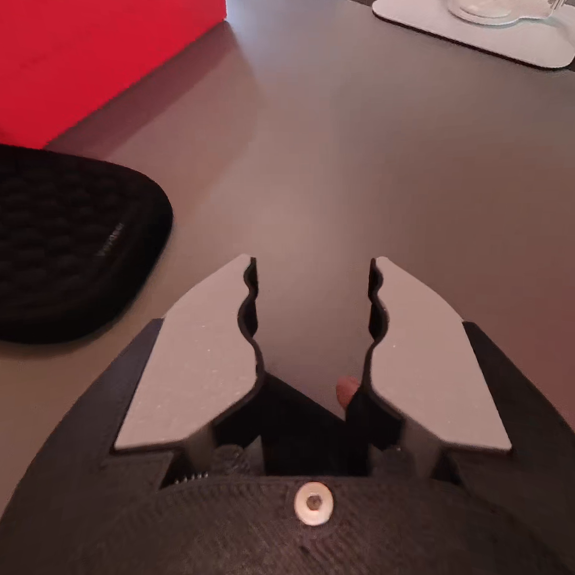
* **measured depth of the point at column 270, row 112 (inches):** 11.1
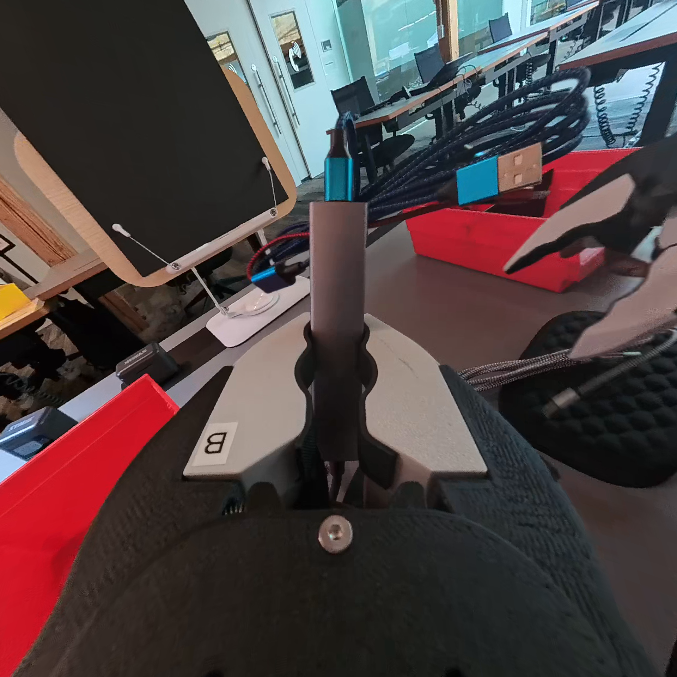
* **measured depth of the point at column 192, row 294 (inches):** 106.9
